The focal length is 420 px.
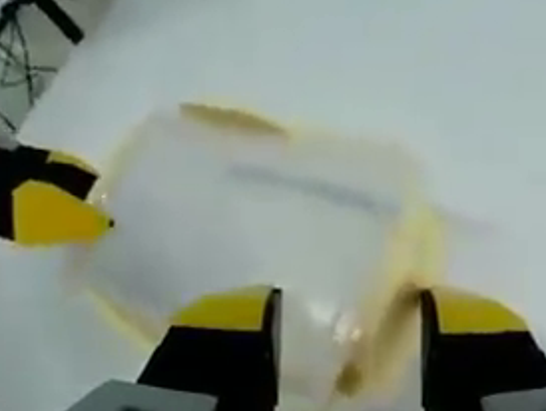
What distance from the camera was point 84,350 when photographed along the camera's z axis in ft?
0.946

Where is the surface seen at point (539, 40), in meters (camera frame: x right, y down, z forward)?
(0.158, -0.093, 0.201)

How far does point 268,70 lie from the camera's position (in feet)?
1.040

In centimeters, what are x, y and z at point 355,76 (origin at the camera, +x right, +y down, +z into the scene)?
(5.4, -8.5, 26.7)

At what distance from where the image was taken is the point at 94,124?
43.6 centimetres

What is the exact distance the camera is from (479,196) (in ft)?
0.623

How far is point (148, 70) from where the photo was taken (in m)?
0.427

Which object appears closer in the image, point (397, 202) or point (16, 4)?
point (397, 202)

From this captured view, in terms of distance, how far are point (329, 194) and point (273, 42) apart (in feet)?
0.528

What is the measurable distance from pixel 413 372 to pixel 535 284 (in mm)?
66

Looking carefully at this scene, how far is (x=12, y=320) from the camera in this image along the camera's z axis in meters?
0.363

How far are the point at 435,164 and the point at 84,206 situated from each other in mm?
176

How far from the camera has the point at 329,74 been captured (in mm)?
280

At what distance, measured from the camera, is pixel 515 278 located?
165mm

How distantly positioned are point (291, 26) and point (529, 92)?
0.206 m

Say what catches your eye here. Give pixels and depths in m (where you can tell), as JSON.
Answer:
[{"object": "yellow latch", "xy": [389, 290]}, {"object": "container", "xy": [256, 220], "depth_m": 0.258}]

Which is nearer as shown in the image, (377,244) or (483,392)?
(483,392)

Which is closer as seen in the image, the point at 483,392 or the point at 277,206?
the point at 483,392
